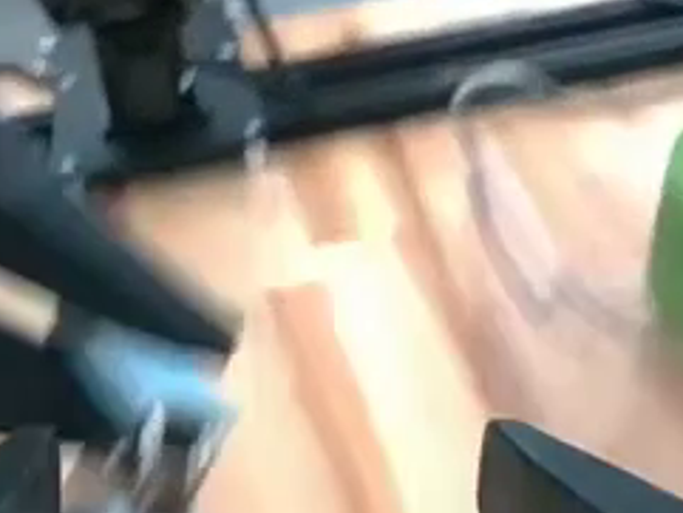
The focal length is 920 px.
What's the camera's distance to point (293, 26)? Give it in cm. 68.2cm
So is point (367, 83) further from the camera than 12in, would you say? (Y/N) Y
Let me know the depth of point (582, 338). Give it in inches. 16.2in
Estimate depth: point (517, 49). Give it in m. 0.603m
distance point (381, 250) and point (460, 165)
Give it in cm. 8.6cm
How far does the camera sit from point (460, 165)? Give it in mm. 523mm
